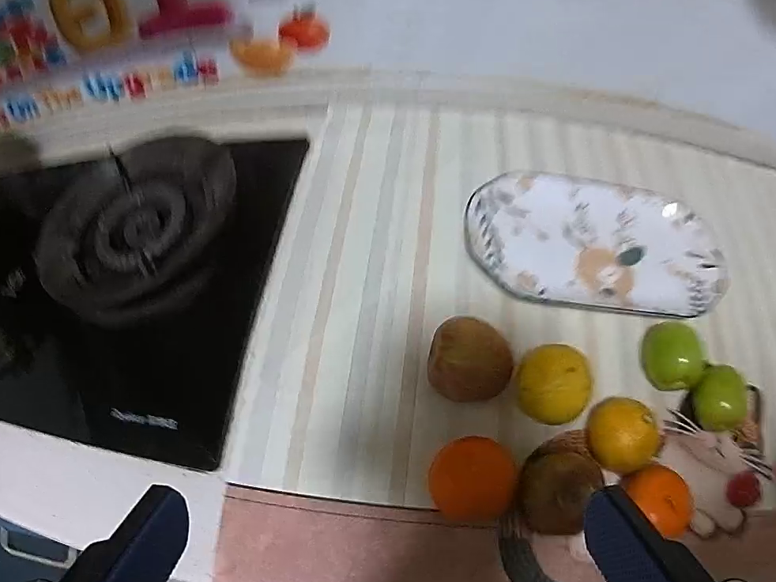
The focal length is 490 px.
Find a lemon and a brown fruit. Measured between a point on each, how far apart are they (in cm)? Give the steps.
Lemon: pixel (553, 378), depth ≈ 34.1 cm
Brown fruit: pixel (469, 357), depth ≈ 35.5 cm
Offset in the image plane ≈ 6.3 cm
Depth offset = 35.5 - 34.1 = 1.4 cm
Straight-line distance = √(offset in the image plane² + depth offset²) = √(6.3² + 1.4²) = 6.5 cm
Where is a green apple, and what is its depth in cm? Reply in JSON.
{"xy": [672, 357], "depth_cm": 35.8}
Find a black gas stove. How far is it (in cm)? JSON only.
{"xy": [96, 318], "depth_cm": 45.3}
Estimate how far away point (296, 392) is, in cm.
41.1
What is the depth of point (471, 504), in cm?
32.3
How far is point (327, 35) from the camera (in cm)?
49.3
